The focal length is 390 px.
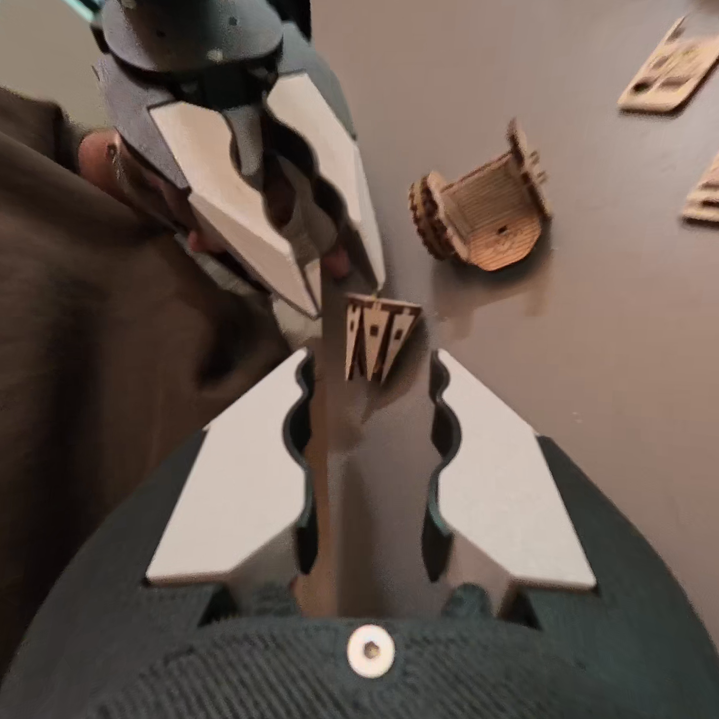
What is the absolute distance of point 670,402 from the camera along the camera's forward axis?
0.108 m

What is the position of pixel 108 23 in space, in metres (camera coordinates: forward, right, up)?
(0.168, -0.100, 0.133)

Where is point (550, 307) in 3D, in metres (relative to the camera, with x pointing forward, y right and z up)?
(0.141, 0.070, 0.018)

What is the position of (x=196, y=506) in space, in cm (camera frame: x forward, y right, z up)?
(7.3, -3.1, -2.8)

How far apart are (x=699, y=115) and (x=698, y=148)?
0.013 m

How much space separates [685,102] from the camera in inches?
5.28

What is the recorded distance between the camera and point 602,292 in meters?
0.131

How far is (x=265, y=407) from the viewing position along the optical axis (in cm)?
10.0

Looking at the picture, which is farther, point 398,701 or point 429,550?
point 429,550

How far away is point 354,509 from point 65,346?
0.655 ft

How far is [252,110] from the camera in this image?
7.65 inches

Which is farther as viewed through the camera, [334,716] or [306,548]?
[306,548]

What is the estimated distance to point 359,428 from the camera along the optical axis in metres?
0.179

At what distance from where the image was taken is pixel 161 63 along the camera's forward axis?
165 mm

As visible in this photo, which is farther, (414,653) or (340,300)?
(340,300)

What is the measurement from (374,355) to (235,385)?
14.1cm

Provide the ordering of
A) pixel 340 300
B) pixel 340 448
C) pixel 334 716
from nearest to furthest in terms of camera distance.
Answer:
pixel 334 716
pixel 340 448
pixel 340 300

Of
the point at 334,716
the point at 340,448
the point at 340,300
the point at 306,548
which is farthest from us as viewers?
the point at 340,300

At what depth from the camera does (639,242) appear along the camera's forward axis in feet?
0.422

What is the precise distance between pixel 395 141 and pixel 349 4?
18.0 centimetres

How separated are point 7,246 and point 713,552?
0.348 m

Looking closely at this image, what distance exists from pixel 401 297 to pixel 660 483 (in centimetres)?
12.5

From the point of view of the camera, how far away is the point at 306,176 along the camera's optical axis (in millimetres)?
183
